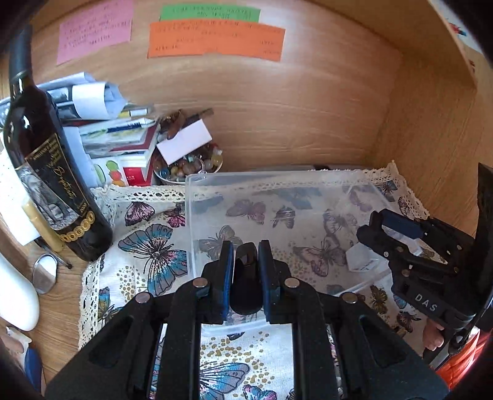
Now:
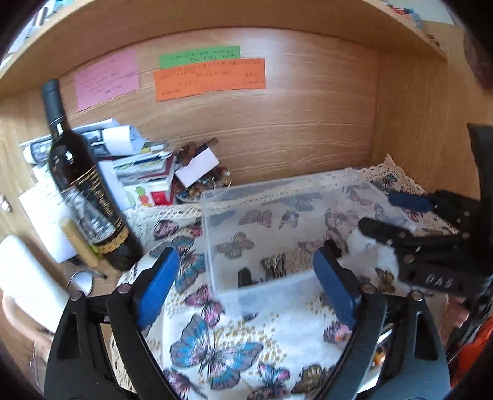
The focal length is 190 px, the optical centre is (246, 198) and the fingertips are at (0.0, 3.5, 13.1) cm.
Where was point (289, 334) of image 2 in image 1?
[278, 355]
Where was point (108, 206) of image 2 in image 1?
[69, 188]
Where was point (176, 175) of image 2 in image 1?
[158, 148]
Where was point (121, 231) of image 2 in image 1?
[86, 217]
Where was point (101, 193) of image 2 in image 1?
[62, 170]
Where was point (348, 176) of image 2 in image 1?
[349, 175]
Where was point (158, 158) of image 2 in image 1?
[137, 126]
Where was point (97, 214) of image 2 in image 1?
[55, 198]
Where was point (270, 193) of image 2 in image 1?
[265, 182]
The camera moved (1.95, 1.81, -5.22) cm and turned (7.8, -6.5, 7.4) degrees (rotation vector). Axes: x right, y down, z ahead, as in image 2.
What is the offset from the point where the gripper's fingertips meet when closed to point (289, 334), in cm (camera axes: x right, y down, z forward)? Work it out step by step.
Match in image 1: (278, 355)
Lens distortion: too large to triangulate
Depth by eye ≈ 15.9 cm
Right of the camera ≈ 4.5 cm
Down from the camera ≈ 14.3 cm
Offset = (right, down, depth) − fingertips = (4.5, 14.3, 15.9) − (0.0, 3.5, 13.1) = (4.5, 10.8, 2.8) cm
Would closing now pinch that exact spot? no
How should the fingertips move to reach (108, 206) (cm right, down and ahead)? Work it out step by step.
Match in image 1: (69, 188)
Lens distortion: significant, but it mostly cancels in the depth
Without the rotation = (69, 188) rotated by (-7.8, 6.5, -7.4) degrees = (106, 233)
Disparity in y = 233 − 206 = 27 px
Pixels from centre = 233 − 198 = 35 px
Depth = (focal length × move down − pixels from centre × move ahead) ÷ disparity = (190 × 1.81 − 35 × (-5.22)) ÷ 27 = (343.9 − (-182.7)) ÷ 27 = 526.6 ÷ 27 = 19.5 cm
Right of the camera ≈ -17.6 cm
Down from the camera ≈ 1.0 cm
Offset = (right, down, depth) − fingertips = (-17.6, 1.0, 19.5) − (0.0, 3.5, 13.1) = (-17.6, -2.5, 6.4) cm
Would closing now pinch that exact spot? no
